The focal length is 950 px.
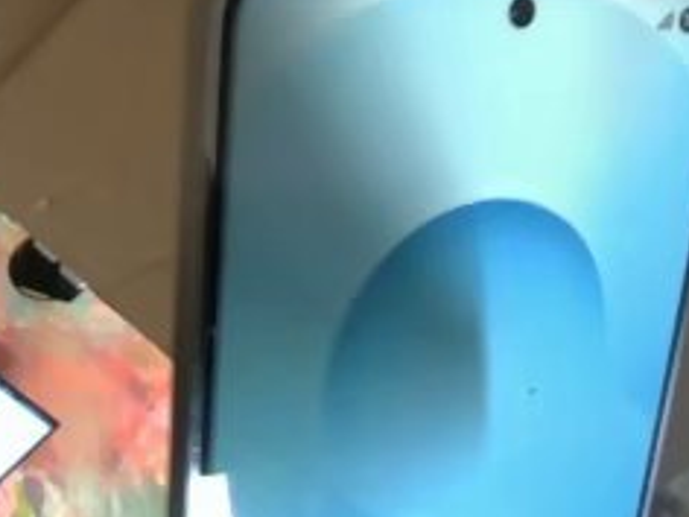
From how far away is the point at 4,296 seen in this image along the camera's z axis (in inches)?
94.09

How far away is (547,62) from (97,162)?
0.857 m

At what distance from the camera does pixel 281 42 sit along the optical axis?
0.090 metres

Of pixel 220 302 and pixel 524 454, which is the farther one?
pixel 524 454

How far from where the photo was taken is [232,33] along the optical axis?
8.8cm

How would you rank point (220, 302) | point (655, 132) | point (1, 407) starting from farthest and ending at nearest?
1. point (1, 407)
2. point (655, 132)
3. point (220, 302)

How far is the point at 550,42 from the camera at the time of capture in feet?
0.349

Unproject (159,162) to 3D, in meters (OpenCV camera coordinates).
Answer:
(-0.181, -0.093, 0.913)

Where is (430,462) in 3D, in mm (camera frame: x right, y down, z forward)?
(10, 24, 112)

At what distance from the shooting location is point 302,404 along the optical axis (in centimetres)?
10.1

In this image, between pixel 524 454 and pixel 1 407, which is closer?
pixel 524 454

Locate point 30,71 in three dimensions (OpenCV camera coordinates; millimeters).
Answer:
(-304, -180, 899)

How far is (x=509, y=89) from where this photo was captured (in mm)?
105

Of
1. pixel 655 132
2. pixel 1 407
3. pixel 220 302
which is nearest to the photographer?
pixel 220 302

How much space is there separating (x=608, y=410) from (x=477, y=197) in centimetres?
3.8

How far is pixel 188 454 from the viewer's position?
9.8 centimetres

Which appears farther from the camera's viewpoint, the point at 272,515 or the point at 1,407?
the point at 1,407

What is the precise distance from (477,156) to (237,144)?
28 millimetres

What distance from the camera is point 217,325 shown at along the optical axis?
0.095 metres

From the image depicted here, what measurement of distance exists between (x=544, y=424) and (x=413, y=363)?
0.023 meters

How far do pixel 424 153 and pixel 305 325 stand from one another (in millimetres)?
22

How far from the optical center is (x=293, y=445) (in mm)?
102

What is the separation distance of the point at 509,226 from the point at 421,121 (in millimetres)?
18
